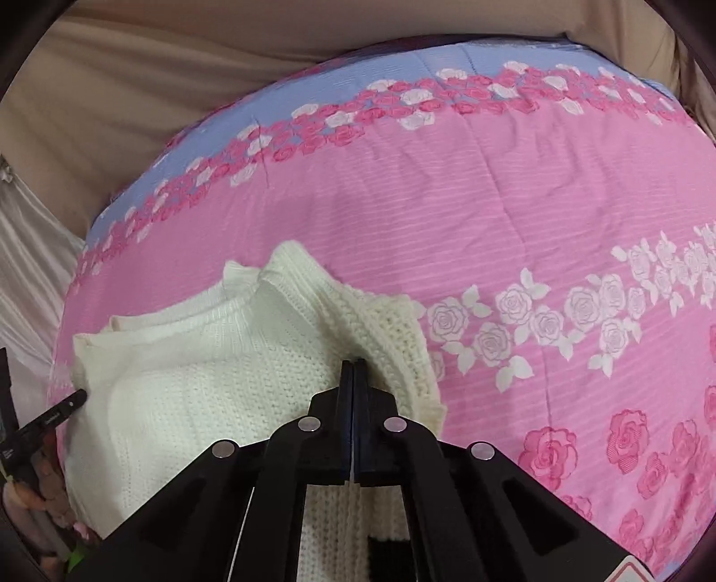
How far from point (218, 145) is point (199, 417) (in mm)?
403

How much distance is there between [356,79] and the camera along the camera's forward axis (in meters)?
0.297

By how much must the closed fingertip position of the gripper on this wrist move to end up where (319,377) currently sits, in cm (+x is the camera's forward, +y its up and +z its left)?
(0.7, -0.3, 2.2)

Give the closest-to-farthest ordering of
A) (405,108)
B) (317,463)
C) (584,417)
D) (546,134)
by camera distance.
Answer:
(317,463) < (584,417) < (546,134) < (405,108)

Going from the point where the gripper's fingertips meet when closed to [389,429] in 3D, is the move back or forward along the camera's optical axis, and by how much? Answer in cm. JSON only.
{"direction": "back", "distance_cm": 5.4}

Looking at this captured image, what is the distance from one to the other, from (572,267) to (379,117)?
224 mm

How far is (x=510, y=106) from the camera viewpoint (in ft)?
0.654

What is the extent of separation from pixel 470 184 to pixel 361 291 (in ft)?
0.360

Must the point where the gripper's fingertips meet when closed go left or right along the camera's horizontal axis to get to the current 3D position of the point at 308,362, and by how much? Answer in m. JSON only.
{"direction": "left", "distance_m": 0.028}

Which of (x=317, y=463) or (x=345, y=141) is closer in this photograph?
(x=317, y=463)

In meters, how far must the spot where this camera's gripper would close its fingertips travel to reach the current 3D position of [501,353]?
0.073

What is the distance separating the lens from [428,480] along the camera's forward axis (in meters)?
0.056

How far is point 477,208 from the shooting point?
0.544ft

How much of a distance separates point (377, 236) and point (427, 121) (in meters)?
0.139

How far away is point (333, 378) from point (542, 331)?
0.114 meters

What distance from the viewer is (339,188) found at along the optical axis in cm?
20.9

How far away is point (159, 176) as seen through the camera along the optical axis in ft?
1.341

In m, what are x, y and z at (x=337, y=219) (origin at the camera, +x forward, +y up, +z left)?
(0.196, 0.057, 0.017)

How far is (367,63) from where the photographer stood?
31.8cm

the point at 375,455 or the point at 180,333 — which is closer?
the point at 375,455

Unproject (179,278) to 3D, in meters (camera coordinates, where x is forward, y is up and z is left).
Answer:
(0.243, 0.021, 0.187)

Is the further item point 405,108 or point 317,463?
point 405,108

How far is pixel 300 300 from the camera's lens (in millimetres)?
137

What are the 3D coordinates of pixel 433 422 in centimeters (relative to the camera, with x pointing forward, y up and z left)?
(11.6, -5.6, -3.3)

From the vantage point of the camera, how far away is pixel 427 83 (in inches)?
9.73

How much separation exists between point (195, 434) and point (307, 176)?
22.3 cm

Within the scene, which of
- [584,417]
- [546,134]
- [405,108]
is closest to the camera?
[584,417]
